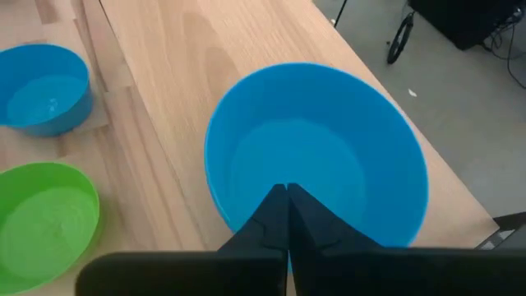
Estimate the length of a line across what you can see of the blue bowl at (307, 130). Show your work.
Actual size ≈ 11.7 cm
Edge pixels: (205, 141), (424, 162)
Size in pixels = √((424 - 205)² + (162 - 141)²) = 220 px
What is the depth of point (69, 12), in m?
0.41
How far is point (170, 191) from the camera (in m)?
0.32
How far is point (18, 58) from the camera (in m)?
0.33
